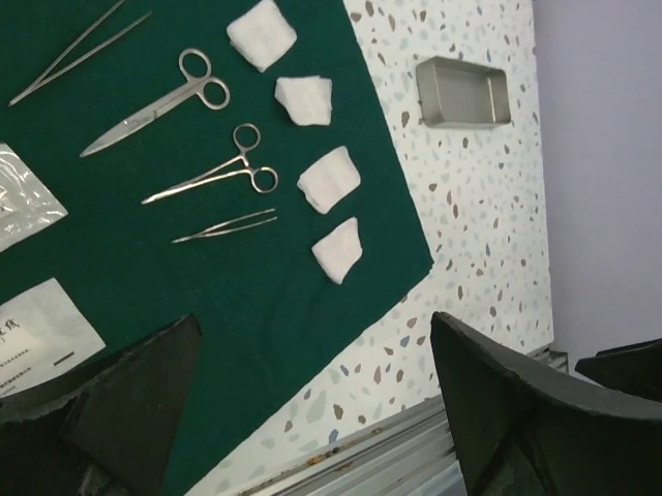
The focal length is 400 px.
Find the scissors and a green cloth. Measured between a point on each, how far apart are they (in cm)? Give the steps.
Scissors: at (193, 87), depth ≈ 34.1 cm
Green cloth: at (274, 319), depth ≈ 38.2 cm
Difference across the image ≈ 21.4 cm
Depth difference = 38.2 - 34.1 = 4.1 cm
Straight-line distance = √(difference across the image² + depth difference²) = √(21.4² + 4.1²) = 21.8 cm
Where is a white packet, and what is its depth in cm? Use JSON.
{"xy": [28, 207], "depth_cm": 26.4}
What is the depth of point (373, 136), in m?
0.481
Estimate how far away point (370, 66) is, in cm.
48.8
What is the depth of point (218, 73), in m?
0.356
